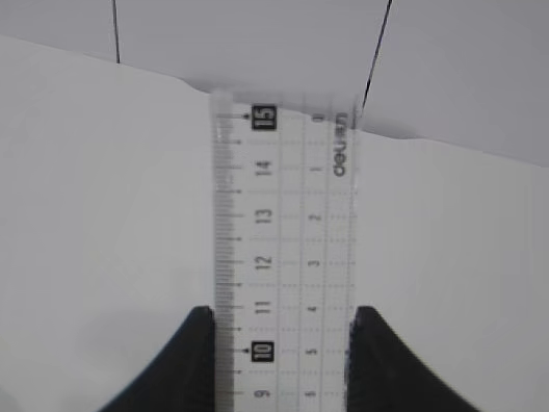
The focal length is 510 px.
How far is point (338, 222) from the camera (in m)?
0.110
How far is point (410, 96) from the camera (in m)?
0.752
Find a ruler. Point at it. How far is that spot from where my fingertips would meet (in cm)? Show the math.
Where the fingertips would meet: pixel (279, 321), depth ≈ 12.1 cm
Ruler: pixel (284, 160), depth ≈ 10.7 cm
Ahead = object depth - fingertip depth = 10.7 - 12.1 = -1.4 cm
Right of the fingertips ≈ 0.1 cm
Down from the fingertips ≈ -3.7 cm
Straight-line distance = sqrt(ahead^2 + right^2 + down^2) = sqrt((-1.4)^2 + 0.1^2 + (-3.7)^2) = 4.0 cm
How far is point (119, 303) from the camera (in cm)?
46.0
